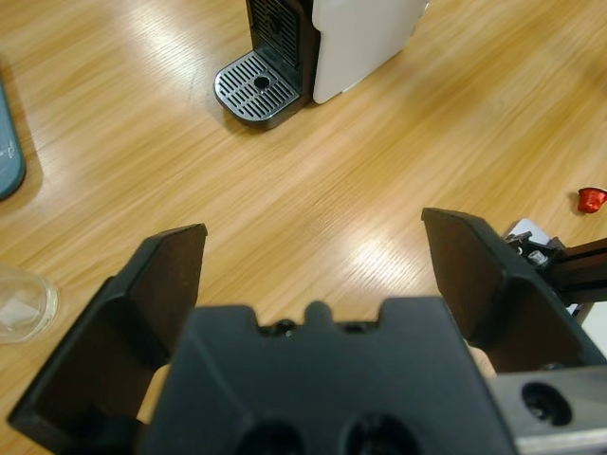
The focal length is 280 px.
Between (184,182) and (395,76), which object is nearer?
(184,182)

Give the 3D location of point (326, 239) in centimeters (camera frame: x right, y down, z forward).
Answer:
(1.9, -0.7, 31.5)

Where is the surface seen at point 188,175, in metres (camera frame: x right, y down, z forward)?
(-0.136, -0.078, 0.315)

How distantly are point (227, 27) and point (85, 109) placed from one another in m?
0.207

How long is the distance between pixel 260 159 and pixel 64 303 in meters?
0.245

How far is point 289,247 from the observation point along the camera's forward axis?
1.011ft

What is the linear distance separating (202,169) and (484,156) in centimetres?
35.5

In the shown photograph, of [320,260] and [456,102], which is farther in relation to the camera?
[456,102]

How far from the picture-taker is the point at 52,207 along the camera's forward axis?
28.8 centimetres

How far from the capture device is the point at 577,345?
6.1cm

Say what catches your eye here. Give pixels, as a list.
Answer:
- glass [21,300]

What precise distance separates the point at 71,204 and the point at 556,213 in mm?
571

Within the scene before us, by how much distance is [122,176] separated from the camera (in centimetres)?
30.6

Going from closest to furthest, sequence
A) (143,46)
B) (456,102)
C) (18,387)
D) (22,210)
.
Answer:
(18,387), (22,210), (143,46), (456,102)

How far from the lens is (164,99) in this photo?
1.100ft

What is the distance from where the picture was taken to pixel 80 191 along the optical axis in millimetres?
296

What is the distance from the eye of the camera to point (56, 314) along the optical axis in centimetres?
26.4

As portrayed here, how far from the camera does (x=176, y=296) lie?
9.8cm
